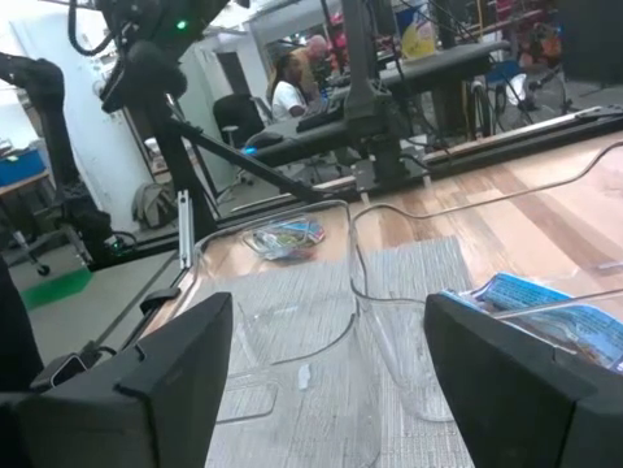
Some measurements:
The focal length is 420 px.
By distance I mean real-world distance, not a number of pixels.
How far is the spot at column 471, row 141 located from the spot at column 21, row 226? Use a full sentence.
Taking depth into account, the spot at column 471, row 141 and the spot at column 21, row 226 are 4.420 meters apart.
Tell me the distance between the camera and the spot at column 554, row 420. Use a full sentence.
From the lens, the spot at column 554, row 420 is about 0.063 meters away.
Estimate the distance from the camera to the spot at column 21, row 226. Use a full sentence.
The distance between the lens and the spot at column 21, row 226 is 3.957 meters.
